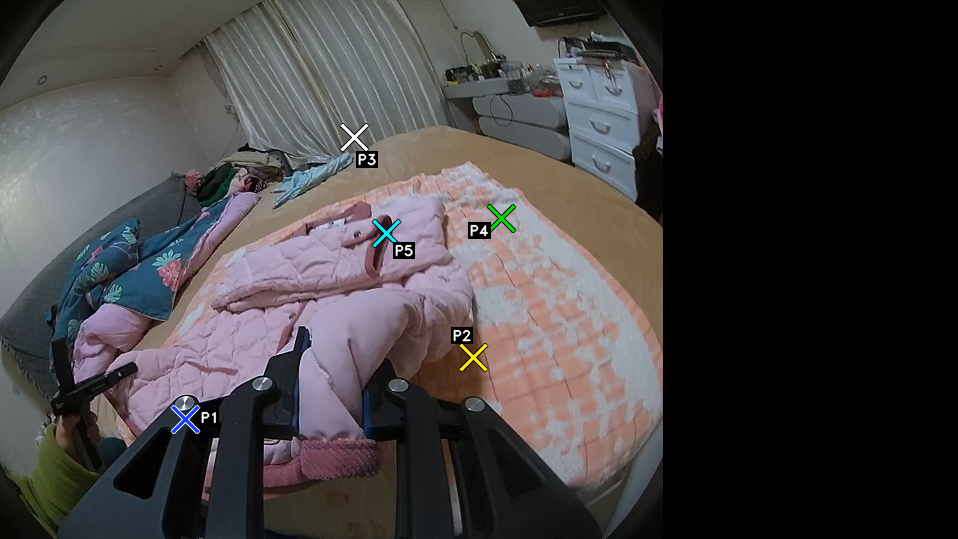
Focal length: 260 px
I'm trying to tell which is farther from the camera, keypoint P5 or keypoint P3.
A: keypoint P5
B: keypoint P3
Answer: B
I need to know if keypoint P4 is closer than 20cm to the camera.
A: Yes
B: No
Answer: B
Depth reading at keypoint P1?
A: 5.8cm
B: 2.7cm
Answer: A
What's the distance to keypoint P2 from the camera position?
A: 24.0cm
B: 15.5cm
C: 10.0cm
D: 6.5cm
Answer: A
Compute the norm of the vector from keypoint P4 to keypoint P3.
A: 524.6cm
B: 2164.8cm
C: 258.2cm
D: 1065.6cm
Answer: C
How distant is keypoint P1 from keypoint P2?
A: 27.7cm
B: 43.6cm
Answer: A
